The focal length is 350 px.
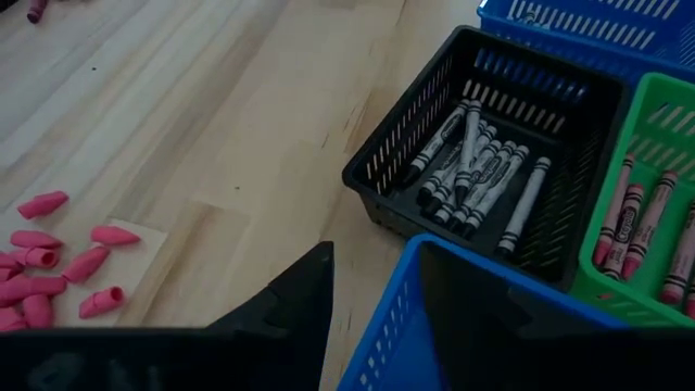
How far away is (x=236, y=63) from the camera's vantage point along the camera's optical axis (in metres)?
0.306

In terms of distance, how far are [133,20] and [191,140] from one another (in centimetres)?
18.3

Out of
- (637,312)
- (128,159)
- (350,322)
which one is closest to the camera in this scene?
(637,312)

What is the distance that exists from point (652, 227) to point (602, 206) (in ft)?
0.258

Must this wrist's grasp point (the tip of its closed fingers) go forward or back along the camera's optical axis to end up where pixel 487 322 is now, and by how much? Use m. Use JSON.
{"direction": "back", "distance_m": 0.043}

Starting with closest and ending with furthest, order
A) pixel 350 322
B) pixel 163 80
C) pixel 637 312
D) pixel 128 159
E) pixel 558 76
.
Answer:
1. pixel 637 312
2. pixel 350 322
3. pixel 558 76
4. pixel 128 159
5. pixel 163 80

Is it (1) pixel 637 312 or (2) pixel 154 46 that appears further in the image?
(2) pixel 154 46

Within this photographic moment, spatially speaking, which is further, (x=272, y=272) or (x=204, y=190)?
(x=204, y=190)

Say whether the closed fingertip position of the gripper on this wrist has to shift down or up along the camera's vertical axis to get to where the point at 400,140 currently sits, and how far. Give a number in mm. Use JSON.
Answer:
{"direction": "up", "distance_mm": 54}

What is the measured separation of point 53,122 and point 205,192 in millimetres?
150

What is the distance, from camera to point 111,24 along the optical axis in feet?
1.110

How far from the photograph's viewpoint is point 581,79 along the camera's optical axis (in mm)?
220

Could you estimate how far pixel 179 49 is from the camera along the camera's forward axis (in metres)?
0.317

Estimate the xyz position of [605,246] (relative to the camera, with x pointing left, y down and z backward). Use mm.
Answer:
(-148, 27, -201)

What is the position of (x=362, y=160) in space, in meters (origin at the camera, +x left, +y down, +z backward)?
(-0.006, -0.020, -0.180)

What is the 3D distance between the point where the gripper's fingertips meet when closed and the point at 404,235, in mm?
93

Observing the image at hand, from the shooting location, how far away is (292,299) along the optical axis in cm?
6.8

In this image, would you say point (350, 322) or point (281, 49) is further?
point (281, 49)

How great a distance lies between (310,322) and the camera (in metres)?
0.068

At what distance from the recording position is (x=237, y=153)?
0.830 ft

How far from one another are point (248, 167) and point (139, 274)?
0.308 ft

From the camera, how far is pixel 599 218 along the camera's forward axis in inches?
6.19

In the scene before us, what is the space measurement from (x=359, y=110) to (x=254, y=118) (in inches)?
3.22

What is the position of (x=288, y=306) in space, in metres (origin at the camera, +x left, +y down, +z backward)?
(0.011, 0.020, -0.065)

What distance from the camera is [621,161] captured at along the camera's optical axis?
0.570 ft

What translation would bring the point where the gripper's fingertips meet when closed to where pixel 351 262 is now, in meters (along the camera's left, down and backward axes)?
(0.009, 0.019, -0.099)

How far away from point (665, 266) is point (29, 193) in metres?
0.403
